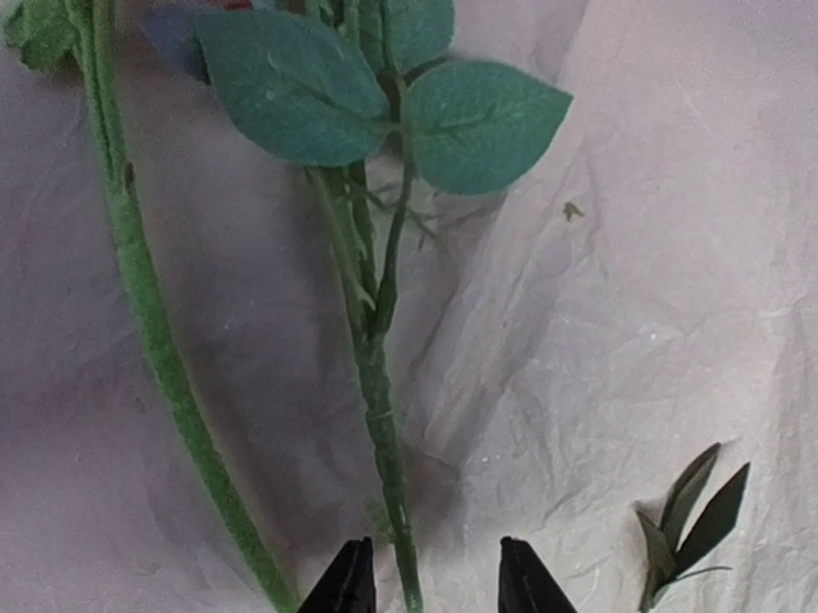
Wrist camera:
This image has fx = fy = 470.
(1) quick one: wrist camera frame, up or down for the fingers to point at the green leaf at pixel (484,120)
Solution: up
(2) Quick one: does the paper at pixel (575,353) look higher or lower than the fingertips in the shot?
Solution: higher
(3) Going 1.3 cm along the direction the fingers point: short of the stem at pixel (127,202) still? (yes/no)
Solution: yes
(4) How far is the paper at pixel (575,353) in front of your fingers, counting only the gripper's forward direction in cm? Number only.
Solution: 4
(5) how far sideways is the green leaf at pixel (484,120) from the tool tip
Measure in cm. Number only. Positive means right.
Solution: +1
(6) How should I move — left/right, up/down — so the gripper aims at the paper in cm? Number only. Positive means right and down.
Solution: [+4, -3]
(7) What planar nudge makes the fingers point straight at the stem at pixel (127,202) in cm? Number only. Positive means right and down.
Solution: [-7, -7]
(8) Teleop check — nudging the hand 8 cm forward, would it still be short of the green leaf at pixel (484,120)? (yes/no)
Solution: no
